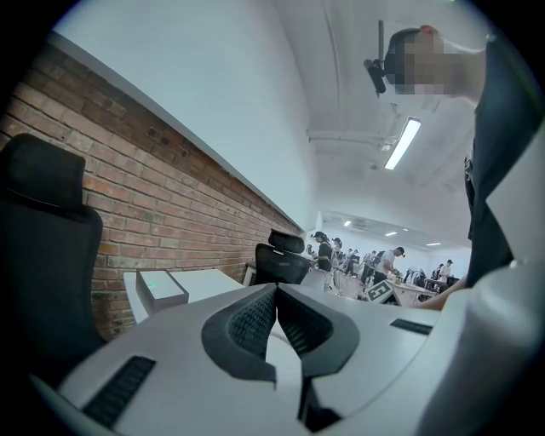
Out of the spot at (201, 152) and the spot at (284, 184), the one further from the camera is the spot at (284, 184).
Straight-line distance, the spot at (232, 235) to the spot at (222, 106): 906 millimetres.
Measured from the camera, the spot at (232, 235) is 1042 millimetres away.
